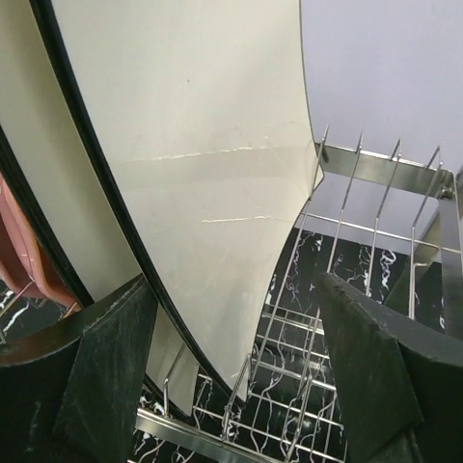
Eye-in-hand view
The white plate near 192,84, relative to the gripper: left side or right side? Going by the photo, left.
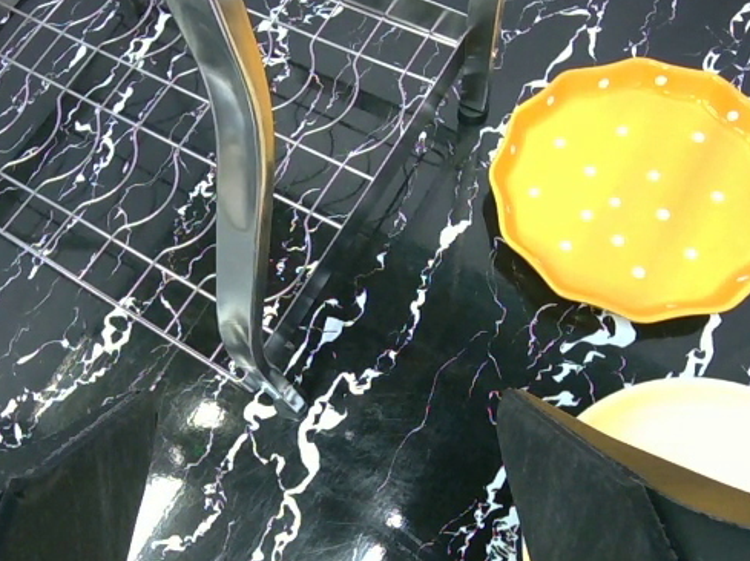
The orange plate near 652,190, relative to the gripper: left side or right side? Going by the photo, right.
